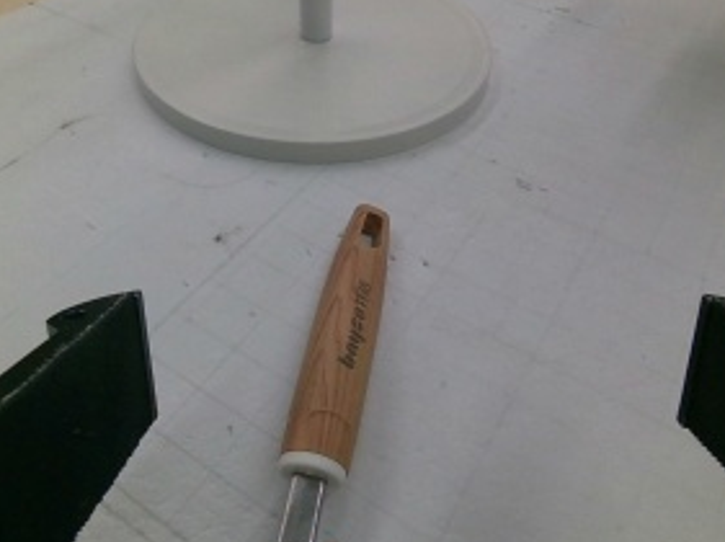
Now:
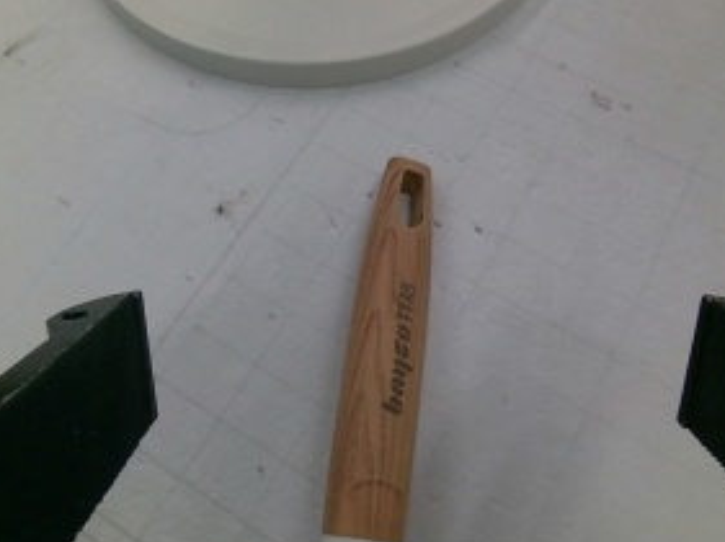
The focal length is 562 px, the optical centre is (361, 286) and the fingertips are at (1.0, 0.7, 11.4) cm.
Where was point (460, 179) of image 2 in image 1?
[412, 229]
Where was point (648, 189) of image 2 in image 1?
[560, 244]
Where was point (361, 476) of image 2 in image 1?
[316, 407]
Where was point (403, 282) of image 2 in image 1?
[361, 281]
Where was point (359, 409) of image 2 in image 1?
[319, 360]
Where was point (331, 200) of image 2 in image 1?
[308, 237]
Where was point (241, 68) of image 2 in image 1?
[245, 143]
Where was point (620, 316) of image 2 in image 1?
[539, 328]
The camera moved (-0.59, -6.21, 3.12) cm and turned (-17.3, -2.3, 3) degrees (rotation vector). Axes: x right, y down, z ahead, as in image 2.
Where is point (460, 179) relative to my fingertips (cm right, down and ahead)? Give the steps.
Same point in image 1: (412, 229)
Lens distortion: small
Corrected for the turn = (412, 229) rotated by (17.3, 2.3, -3) degrees = (432, 42)
Disparity in y = 42 - 179 = -137 px
Pixels from centre = 42 - 286 = -244 px
Depth = (focal length × move down - pixels from centre × move ahead) / disparity = (562 × (-6.21) - (-244) × 3.12) / (-137) = (-3490.02 - (-761.28)) / (-137) = -2728.74 / (-137) = 19.9 cm
Right of the camera = (x - centre x) × depth / focal length = (460 - 361) × 19.9 / 562 = 3.5 cm
Down from the camera = (y - centre y) × depth / focal length = (179 - 286) × 19.9 / 562 = -3.8 cm
Offset = (right, down, depth) - fingertips = (3.5, -3.8, 19.9) - (1.0, 0.7, 11.4) = (2.5, -4.5, 8.5) cm
Between the fingers? no
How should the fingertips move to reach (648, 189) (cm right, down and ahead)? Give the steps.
Same point in image 1: (560, 244)
Lens distortion: small
Corrected for the turn = (560, 244) rotated by (17.3, 2.3, -3) degrees = (595, 49)
Disparity in y = 49 - 189 = -140 px
Pixels from centre = 49 - 286 = -237 px
Depth = (focal length × move down - pixels from centre × move ahead) / disparity = (562 × (-6.21) - (-237) × 3.12) / (-140) = (-3490.02 - (-739.44)) / (-140) = -2750.58 / (-140) = 19.6 cm
Right of the camera = (x - centre x) × depth / focal length = (648 - 361) × 19.6 / 562 = 10.0 cm
Down from the camera = (y - centre y) × depth / focal length = (189 - 286) × 19.6 / 562 = -3.4 cm
Offset = (right, down, depth) - fingertips = (10.0, -3.4, 19.6) - (1.0, 0.7, 11.4) = (9.0, -4.1, 8.2) cm
Between the fingers? no
